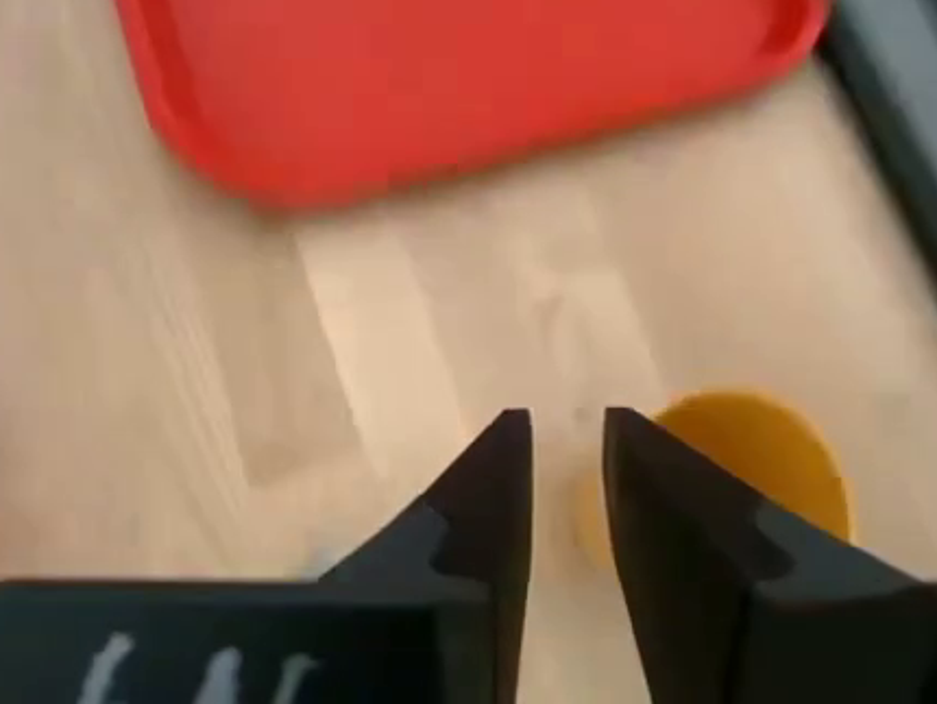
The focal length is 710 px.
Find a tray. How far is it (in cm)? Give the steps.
Pixel: (369, 53)
Endpoints: (134, 63), (792, 63)
Size in the image = 792 − 134 = 658 px
Physical size ≈ 30.9 cm
Distance from the camera = focal length × physical size ÷ size in the image = 710 × 30.9 ÷ 658 = 33.3 cm
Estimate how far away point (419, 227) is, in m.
0.324
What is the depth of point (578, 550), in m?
0.298
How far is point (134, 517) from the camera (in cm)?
27.6
